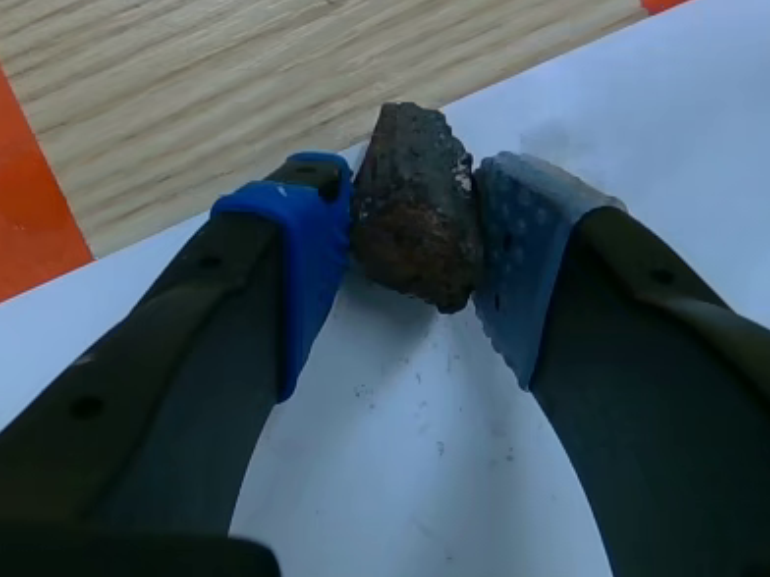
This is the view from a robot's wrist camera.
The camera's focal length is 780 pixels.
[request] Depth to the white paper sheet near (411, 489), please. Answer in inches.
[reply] 4.9in from the camera.
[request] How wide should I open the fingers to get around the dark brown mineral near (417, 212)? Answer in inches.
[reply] Approximately 0.8in.
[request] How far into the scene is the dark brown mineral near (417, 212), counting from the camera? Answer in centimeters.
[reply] Close to 11.7cm.
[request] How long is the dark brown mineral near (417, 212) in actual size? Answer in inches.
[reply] Probably 1.2in.
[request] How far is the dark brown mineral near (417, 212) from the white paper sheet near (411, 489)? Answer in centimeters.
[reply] Around 4.6cm.
